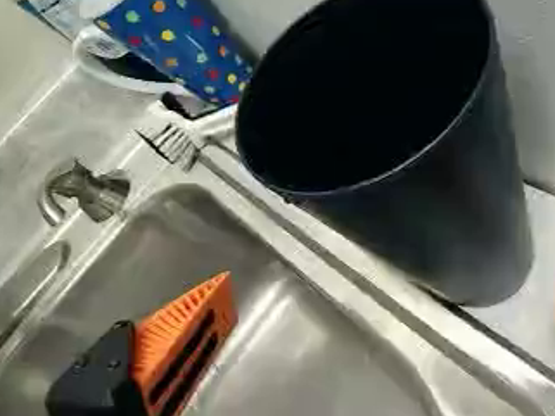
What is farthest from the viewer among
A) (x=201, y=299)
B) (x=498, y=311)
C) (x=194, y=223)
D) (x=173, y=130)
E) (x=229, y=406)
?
(x=229, y=406)

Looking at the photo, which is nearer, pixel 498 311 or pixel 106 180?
pixel 498 311

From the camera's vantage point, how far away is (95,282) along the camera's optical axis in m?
0.51

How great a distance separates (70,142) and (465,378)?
51.2cm

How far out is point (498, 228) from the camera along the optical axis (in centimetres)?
14.5

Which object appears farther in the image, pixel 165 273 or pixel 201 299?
pixel 165 273

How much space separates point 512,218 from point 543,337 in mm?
94

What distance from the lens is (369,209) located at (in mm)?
114

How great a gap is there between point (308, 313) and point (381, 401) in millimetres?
143

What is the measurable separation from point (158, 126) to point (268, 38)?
139mm

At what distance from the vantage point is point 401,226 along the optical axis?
0.12 m

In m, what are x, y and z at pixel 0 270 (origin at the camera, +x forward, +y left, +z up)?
(0.584, 0.309, -0.070)

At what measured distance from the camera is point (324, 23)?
15.6 centimetres

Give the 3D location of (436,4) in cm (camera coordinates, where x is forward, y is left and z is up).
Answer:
(13.0, -5.3, 7.0)

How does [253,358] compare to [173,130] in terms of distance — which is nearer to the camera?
[173,130]

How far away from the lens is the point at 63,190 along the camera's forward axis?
484 mm

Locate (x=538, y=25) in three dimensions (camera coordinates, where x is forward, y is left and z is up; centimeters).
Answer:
(13.3, -9.6, 6.9)

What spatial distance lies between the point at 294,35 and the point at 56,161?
1.572ft

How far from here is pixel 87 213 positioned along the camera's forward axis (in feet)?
1.72

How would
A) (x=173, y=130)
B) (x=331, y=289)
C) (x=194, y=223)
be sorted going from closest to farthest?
1. (x=331, y=289)
2. (x=173, y=130)
3. (x=194, y=223)

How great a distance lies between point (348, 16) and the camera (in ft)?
0.50

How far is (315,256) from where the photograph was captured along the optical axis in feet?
1.05

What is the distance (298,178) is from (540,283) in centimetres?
15.9
